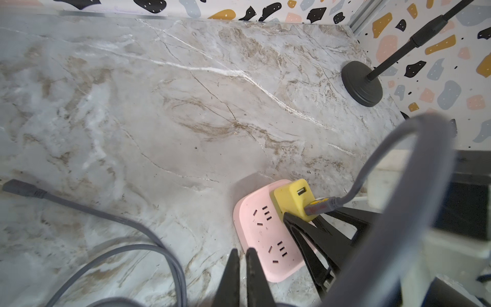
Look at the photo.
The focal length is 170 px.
From the fingertips, the distance to the pink power strip comes to 0.115 meters.
The yellow charger has a depth from the camera of 0.188 meters.
The off-center distance of the yellow charger from the gripper centerline is 0.054 meters to the right.
